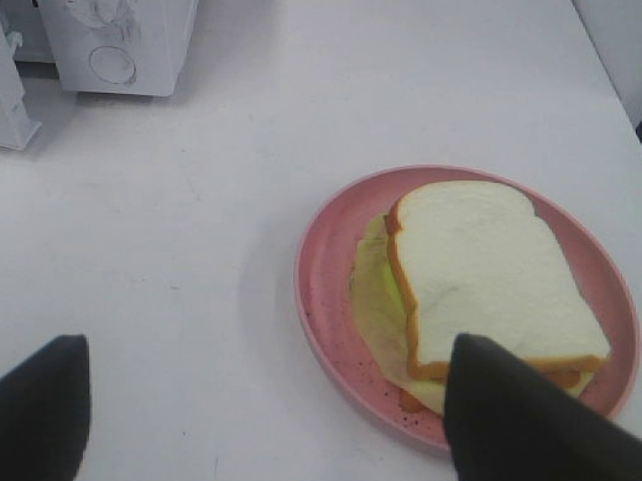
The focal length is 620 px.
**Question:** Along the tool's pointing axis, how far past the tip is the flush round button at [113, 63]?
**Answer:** 16.0 in

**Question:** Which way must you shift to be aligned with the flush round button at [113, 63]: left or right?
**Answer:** left

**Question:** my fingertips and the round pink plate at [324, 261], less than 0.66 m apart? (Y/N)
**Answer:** Y

